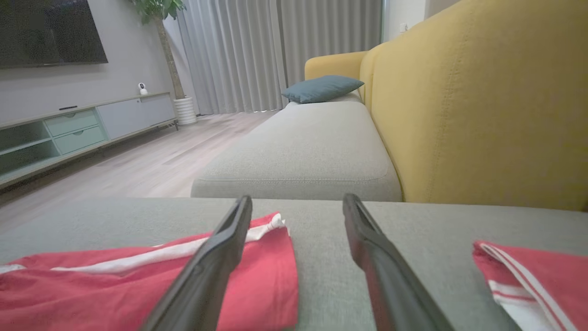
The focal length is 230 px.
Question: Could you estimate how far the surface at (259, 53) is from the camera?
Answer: That's 134.6 inches.

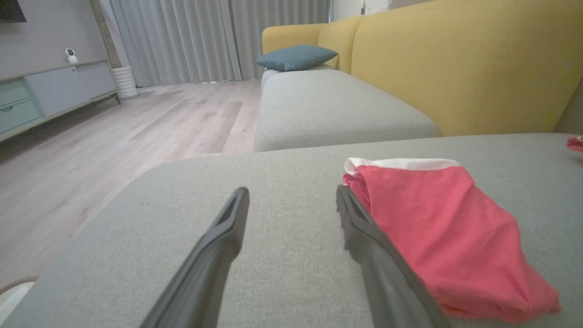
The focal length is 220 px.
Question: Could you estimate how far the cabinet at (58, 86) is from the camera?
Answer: That's 69.8 inches.

